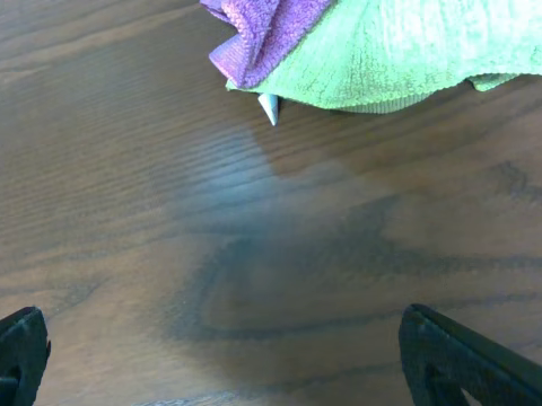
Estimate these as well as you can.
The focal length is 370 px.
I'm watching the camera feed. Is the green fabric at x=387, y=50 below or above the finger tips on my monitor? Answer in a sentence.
In the shot, the green fabric at x=387, y=50 is above the finger tips.
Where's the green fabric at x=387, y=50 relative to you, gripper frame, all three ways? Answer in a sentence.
The gripper-frame move from the fingertips to the green fabric at x=387, y=50 is 7.4 centimeters right, 6.5 centimeters up and 10.2 centimeters forward.
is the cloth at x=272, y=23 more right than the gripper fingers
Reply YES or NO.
YES.
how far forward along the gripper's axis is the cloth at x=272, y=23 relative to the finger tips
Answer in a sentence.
The fingertips would come level with the cloth at x=272, y=23 after a forward move of 12.1 centimeters.
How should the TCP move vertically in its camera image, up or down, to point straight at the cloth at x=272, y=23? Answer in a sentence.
For the fingers to point right at the cloth at x=272, y=23, the wrist-cam view says move up.
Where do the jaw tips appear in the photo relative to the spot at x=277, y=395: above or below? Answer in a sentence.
The jaw tips appear above the spot at x=277, y=395 in the photo.
